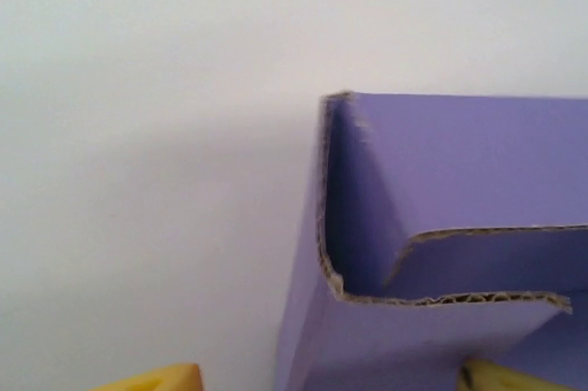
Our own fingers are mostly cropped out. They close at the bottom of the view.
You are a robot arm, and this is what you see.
Prompt: What depth would a depth sensor at the camera report for the paper box at (460,213)? Give it in cm. No need to be exact.
Response: 7 cm

Prompt: is the paper box at (460,213) more right than the gripper fingers
Response: Yes

